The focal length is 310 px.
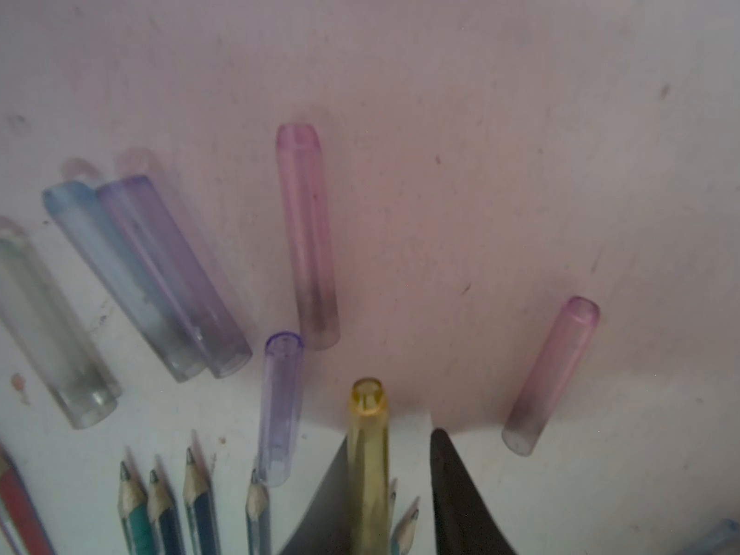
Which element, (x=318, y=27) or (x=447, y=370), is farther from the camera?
(x=447, y=370)

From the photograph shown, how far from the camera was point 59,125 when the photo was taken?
6.9 centimetres

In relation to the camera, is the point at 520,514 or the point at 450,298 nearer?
the point at 450,298

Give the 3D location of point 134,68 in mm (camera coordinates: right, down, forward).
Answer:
(-46, -39, 64)

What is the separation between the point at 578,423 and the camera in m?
0.097

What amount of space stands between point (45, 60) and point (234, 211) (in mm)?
41

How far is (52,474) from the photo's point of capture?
0.111 metres

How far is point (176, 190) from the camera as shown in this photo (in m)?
0.073

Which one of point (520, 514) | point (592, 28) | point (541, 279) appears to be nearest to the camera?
point (592, 28)

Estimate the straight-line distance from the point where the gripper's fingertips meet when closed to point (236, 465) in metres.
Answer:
0.054

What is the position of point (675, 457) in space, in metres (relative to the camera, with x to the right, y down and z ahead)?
(0.109, 0.060, 0.102)

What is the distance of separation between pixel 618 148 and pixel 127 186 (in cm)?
10.9

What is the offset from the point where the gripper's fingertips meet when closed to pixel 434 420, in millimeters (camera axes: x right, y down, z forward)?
(13, -7, 2)

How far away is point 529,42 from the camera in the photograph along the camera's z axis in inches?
2.32

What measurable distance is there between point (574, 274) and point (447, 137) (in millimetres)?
48

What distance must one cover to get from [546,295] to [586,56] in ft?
0.168

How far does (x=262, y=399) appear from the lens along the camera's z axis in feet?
0.315

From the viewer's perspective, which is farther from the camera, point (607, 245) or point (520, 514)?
point (520, 514)

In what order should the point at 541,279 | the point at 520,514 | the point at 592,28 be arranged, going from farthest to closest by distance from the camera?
the point at 520,514, the point at 541,279, the point at 592,28

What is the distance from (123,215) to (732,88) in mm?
137

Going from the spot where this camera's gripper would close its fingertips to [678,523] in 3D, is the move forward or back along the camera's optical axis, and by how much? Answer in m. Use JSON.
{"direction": "forward", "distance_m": 0.021}

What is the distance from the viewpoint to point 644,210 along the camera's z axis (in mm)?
70

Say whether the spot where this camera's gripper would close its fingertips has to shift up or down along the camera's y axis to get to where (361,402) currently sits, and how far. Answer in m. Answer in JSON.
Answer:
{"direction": "up", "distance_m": 0.017}

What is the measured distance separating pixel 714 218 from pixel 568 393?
0.190 feet

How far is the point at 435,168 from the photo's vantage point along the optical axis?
2.71 inches

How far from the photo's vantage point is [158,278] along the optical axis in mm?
81

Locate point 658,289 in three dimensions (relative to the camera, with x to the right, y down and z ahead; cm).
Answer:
(7.9, 0.3, 7.8)
